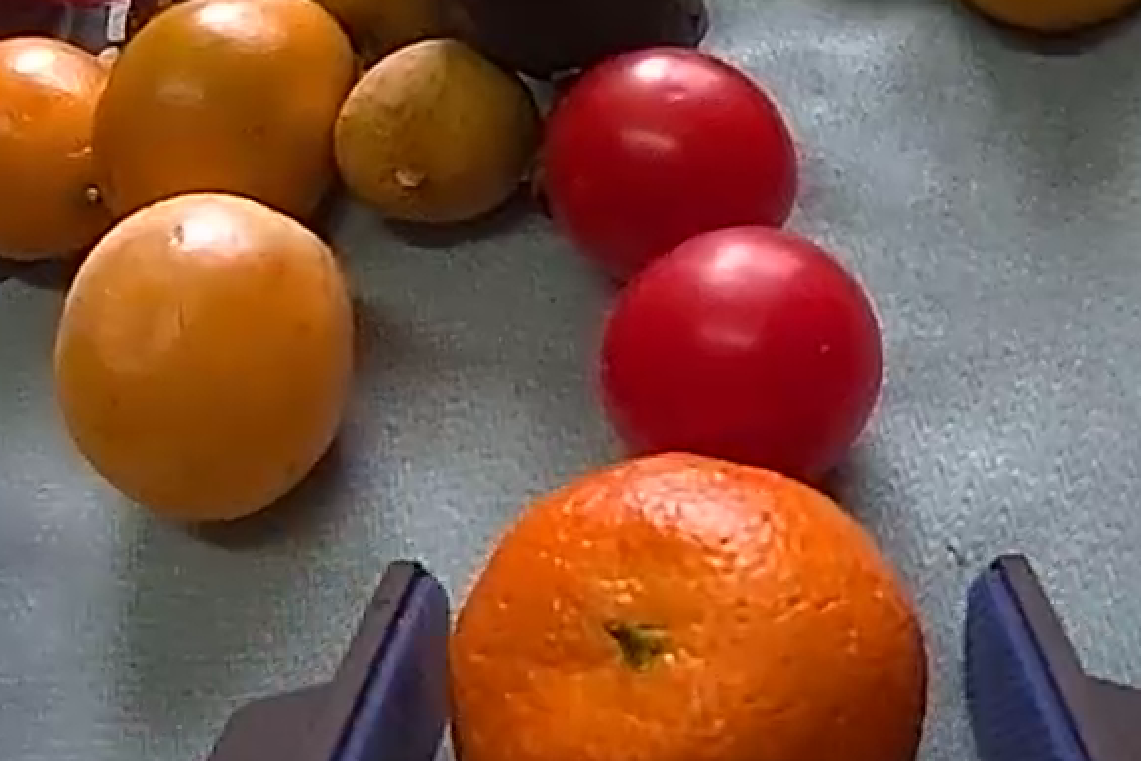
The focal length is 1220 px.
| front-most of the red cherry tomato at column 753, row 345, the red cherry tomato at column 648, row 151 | The red cherry tomato at column 753, row 345 |
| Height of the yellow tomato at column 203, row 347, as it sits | 2.9 cm |
